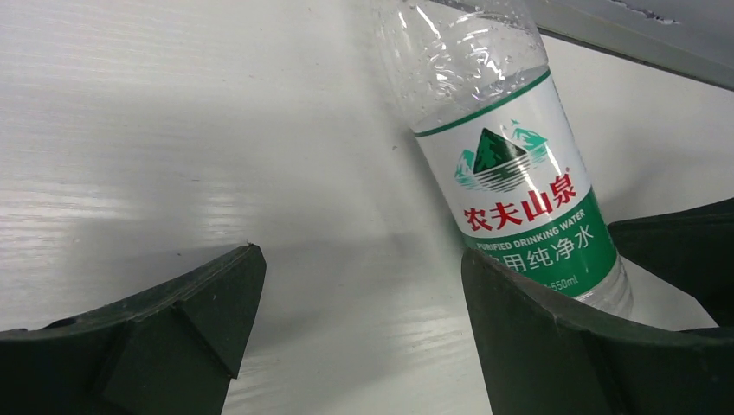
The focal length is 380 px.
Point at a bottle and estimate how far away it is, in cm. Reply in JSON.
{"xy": [465, 58], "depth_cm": 14.8}
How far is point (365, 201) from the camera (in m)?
0.178
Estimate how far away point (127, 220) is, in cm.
13.3
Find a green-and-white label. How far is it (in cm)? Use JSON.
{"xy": [503, 156], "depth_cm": 14.5}
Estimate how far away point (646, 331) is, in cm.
6.8
